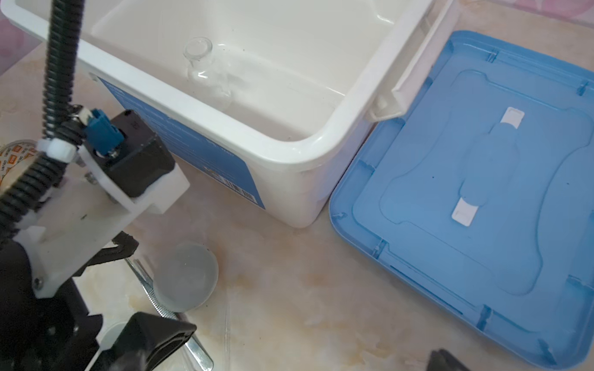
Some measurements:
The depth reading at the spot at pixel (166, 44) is thirty-nine centimetres.
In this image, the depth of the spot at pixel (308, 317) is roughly twenty-eight centimetres.
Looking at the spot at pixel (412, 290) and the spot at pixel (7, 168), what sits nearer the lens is the spot at pixel (412, 290).
